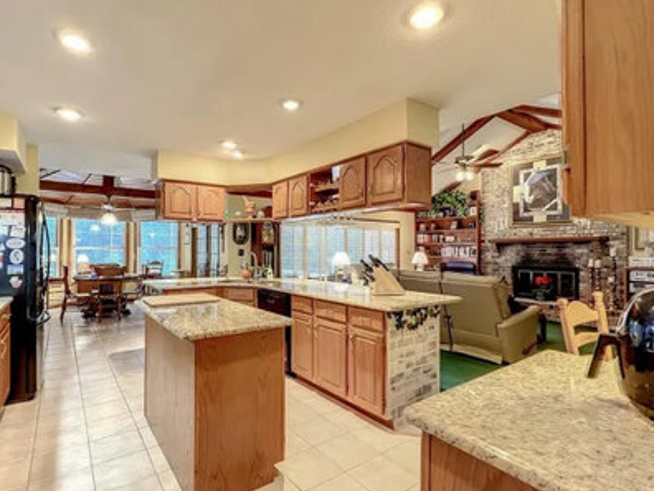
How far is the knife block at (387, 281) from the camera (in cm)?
298.6
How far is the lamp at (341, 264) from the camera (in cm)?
413.3
